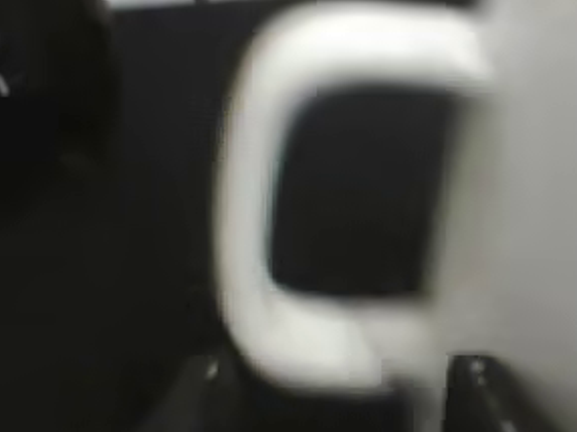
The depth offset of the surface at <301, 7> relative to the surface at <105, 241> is 124mm.
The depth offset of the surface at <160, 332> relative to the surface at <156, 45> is -112mm.
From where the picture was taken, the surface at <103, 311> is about 175mm away.
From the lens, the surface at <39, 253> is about 187mm away.
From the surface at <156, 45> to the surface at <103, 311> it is 127mm.
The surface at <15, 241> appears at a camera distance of 189mm.
